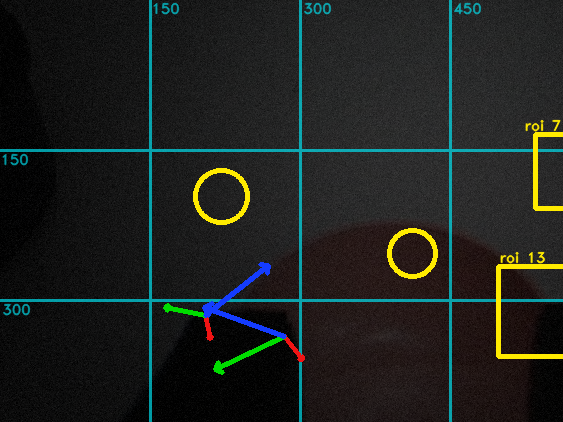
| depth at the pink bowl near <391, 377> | 39.4 cm |
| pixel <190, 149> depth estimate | 51.8 cm |
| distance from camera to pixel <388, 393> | 38.8 cm |
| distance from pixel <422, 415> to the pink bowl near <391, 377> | 2.3 cm |
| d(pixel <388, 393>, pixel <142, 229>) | 16.3 cm |
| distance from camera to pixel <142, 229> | 47.7 cm |
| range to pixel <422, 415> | 37.8 cm |
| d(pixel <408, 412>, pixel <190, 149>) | 21.0 cm |
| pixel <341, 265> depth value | 38.9 cm |
